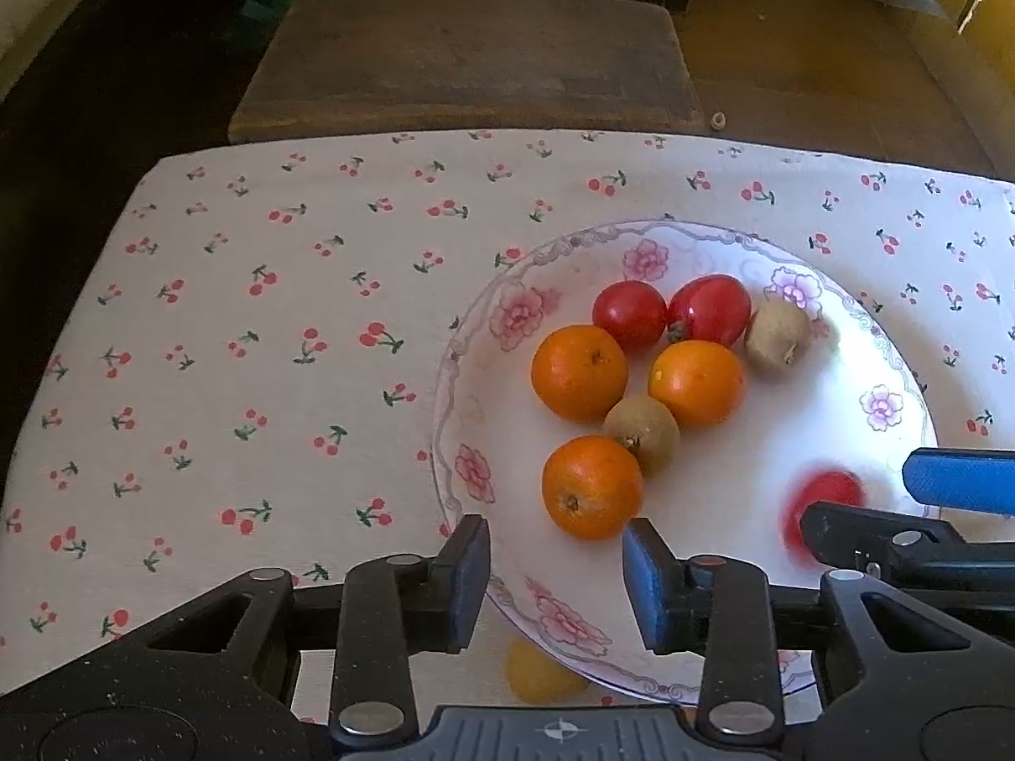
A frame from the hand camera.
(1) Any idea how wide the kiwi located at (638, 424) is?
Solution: approx. 2.7 centimetres
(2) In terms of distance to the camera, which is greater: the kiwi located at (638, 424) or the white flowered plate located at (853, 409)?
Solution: the white flowered plate
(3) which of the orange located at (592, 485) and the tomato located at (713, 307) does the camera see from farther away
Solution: the tomato
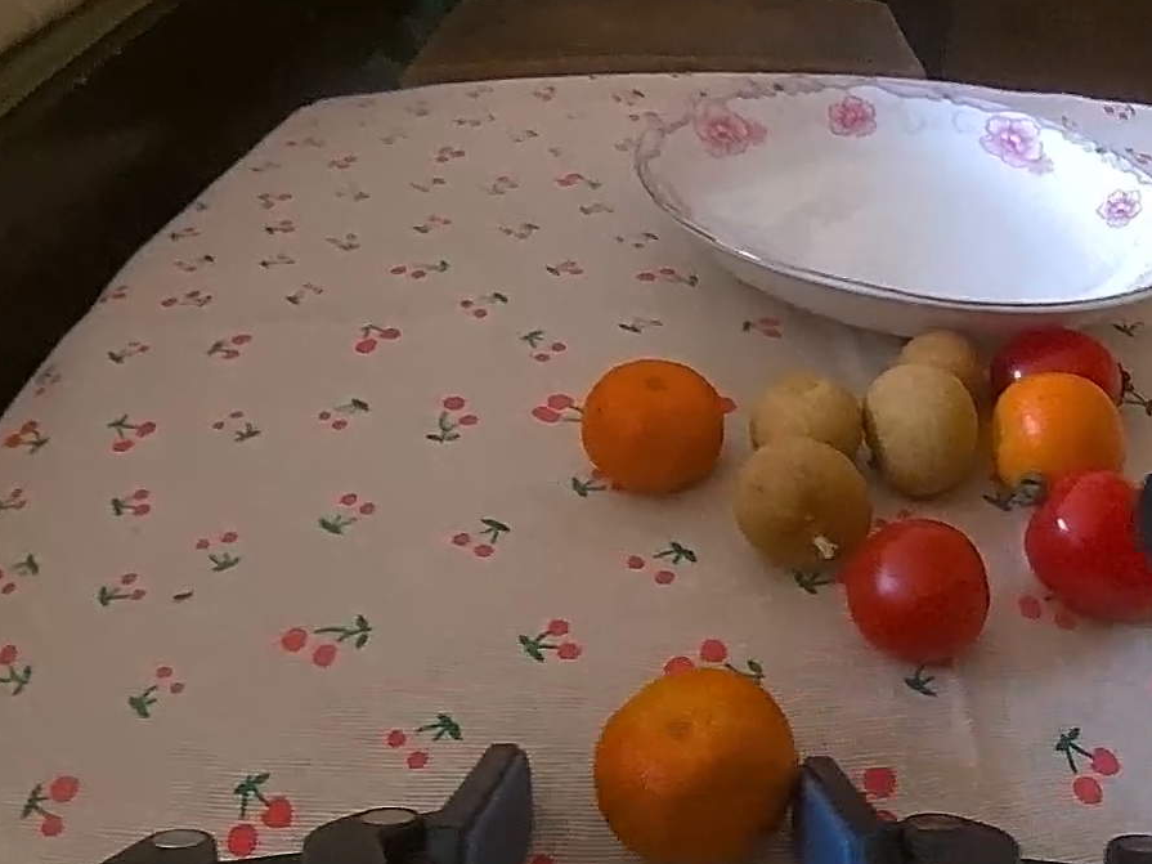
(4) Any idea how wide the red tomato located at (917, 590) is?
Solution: approx. 2.9 centimetres
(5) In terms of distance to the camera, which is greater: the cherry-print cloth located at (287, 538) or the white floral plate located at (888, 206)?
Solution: the white floral plate
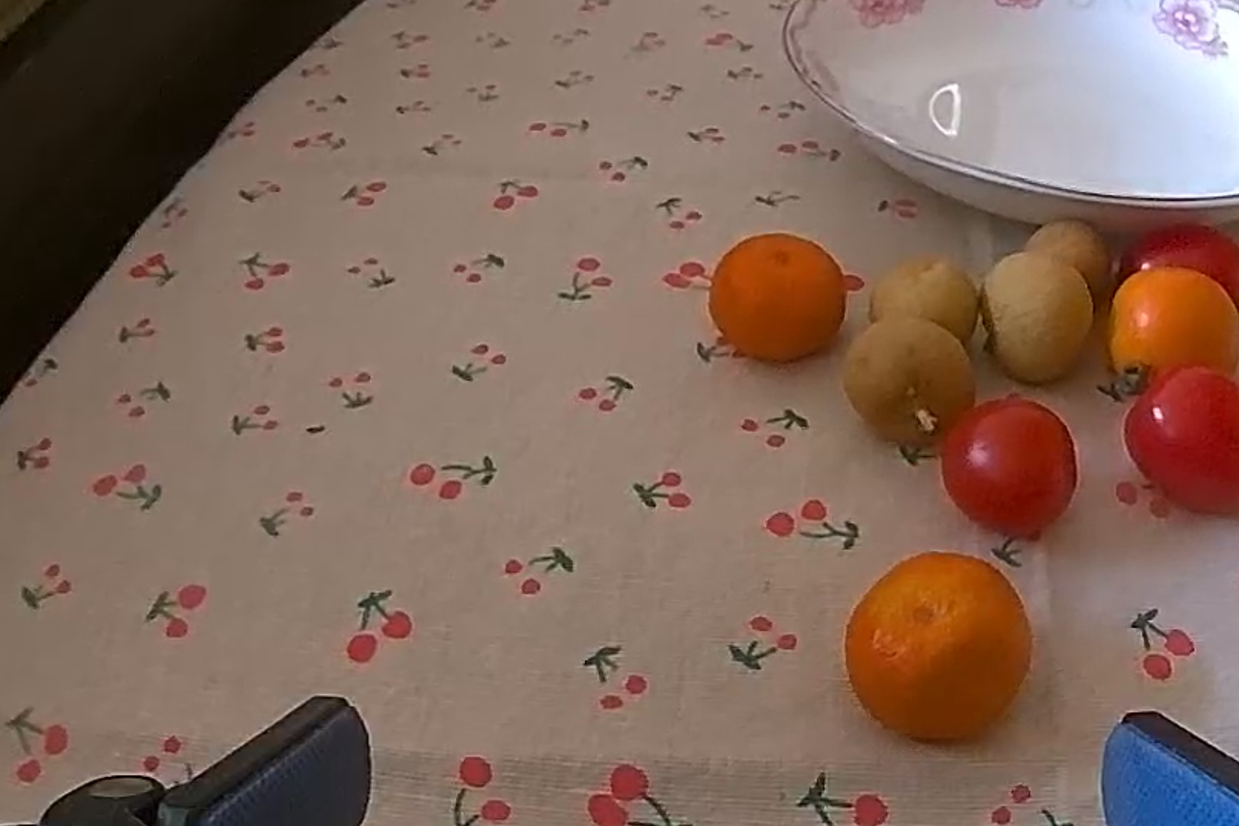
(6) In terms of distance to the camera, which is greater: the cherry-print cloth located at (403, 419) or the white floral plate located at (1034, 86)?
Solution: the white floral plate
